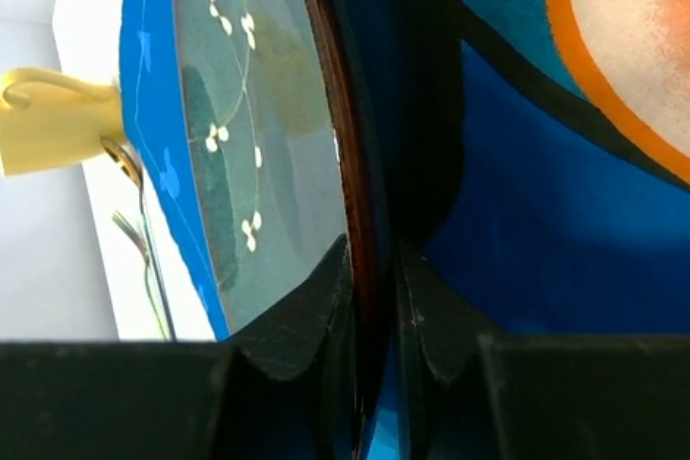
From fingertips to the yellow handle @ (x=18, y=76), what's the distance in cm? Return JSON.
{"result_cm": 42.1}
